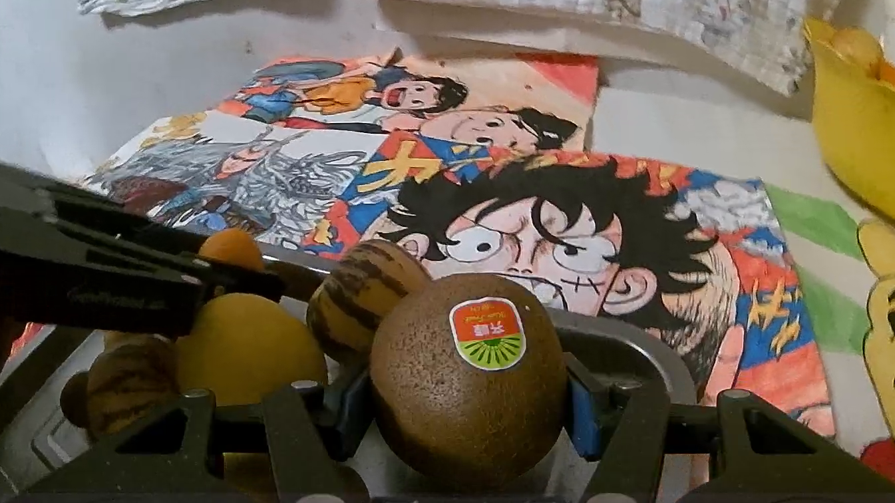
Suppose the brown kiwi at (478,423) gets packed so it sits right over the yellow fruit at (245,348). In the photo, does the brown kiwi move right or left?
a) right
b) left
b)
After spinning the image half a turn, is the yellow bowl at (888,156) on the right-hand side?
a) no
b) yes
a)
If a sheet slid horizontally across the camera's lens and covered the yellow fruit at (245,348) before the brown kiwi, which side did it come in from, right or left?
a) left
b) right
a)
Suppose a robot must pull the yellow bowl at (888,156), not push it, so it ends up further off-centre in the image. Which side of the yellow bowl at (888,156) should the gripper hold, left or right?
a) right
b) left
a)
